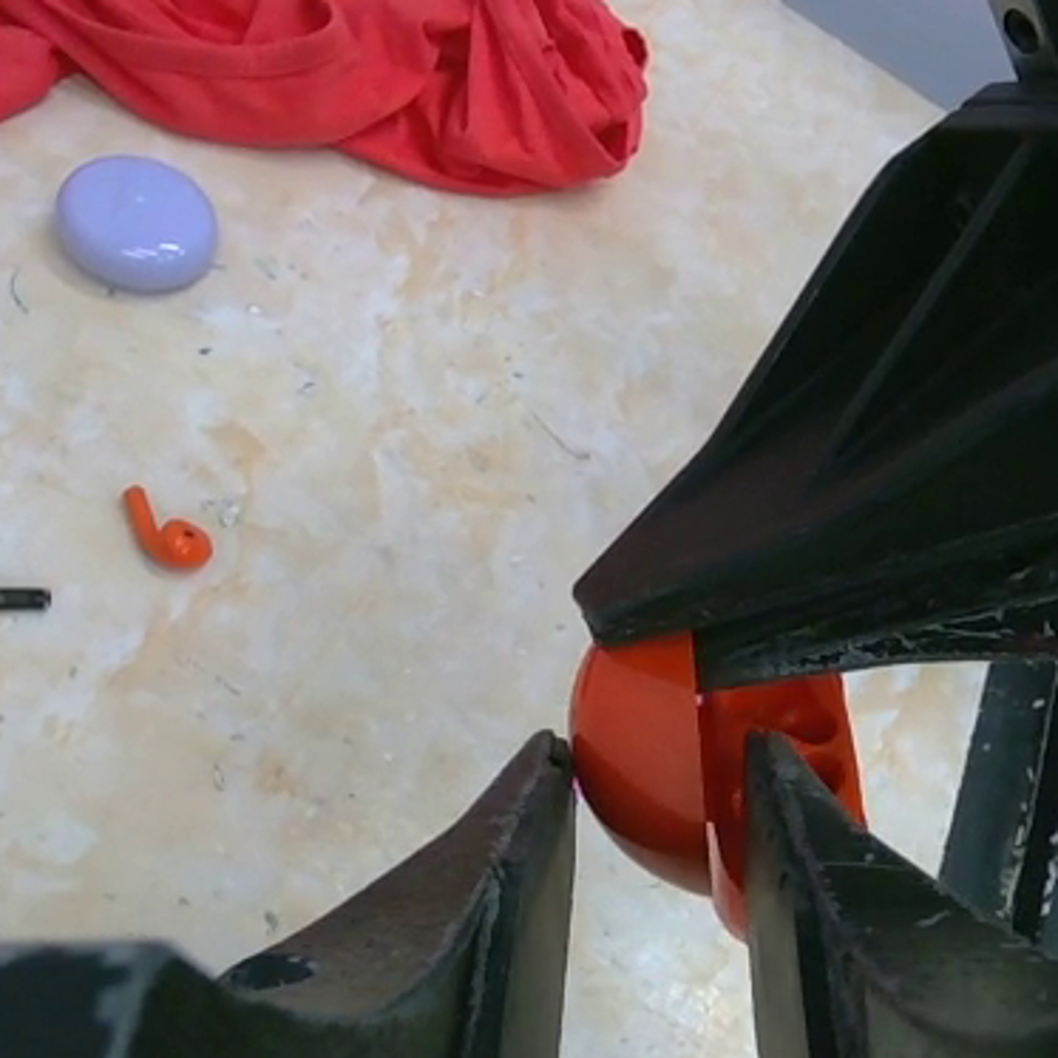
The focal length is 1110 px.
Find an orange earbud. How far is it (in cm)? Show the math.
Pixel: (180, 546)
Edge pixels: (126, 509), (202, 562)
Span in the image = √((202 − 126)² + (562 − 509)²) = 93 px
Real span ≈ 2.8 cm
Distance from the camera = focal length × real span ÷ span in the image = 1110 × 2.8 ÷ 93 = 33.4 cm
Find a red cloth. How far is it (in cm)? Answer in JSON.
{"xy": [441, 58], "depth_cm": 43.6}
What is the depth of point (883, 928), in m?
0.087
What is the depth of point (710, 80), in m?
0.547
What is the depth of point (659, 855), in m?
0.141
